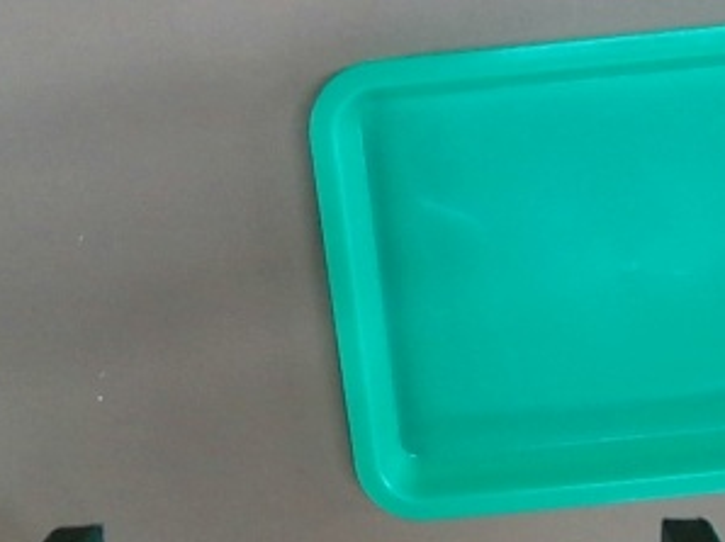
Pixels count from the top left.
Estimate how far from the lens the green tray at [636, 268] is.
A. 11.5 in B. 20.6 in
B
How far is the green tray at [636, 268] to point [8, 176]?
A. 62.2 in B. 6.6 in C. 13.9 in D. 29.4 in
C
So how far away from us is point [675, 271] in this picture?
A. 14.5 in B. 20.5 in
B
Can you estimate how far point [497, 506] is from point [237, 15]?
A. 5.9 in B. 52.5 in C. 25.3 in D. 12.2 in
D
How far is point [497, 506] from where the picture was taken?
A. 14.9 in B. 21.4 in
B
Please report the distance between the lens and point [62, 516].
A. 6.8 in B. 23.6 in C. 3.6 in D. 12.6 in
B
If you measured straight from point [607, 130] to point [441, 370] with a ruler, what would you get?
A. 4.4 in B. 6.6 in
B
